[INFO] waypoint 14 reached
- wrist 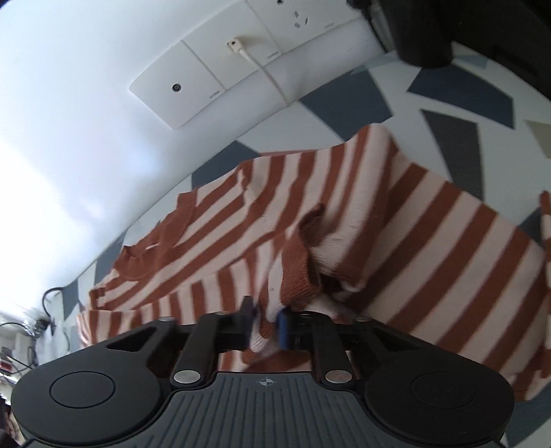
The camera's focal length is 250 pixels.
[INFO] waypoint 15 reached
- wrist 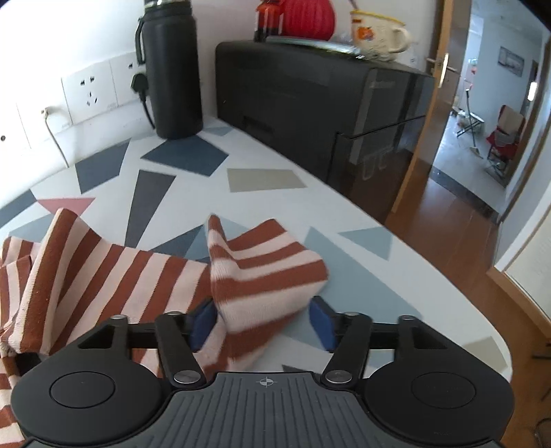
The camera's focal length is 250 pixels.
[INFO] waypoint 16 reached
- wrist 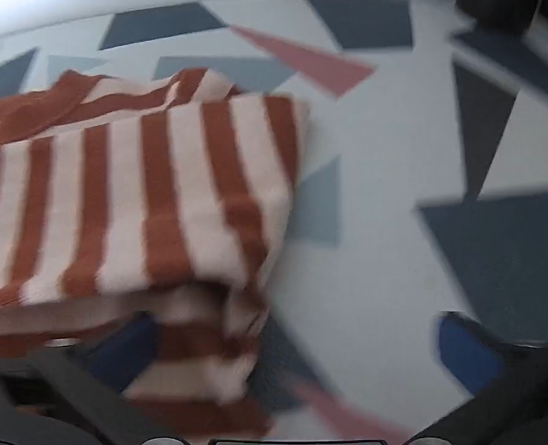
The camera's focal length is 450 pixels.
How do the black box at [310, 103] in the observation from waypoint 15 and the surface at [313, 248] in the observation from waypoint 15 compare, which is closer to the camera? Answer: The nearer one is the surface at [313, 248] in the observation from waypoint 15.
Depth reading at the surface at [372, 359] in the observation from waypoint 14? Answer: 65 mm from the camera.
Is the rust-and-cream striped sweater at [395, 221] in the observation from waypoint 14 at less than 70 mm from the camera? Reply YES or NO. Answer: NO
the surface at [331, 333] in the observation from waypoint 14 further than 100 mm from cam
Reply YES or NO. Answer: NO
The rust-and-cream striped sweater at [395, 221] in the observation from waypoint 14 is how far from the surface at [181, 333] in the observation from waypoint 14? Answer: Looks like 160 mm.
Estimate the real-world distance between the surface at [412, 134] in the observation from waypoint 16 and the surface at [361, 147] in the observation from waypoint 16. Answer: 36 mm or so.
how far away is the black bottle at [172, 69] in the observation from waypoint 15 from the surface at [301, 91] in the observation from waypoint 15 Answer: Just about 188 mm.
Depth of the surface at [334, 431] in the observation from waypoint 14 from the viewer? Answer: Close to 39 mm.
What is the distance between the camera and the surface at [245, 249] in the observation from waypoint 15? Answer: About 210 mm from the camera.
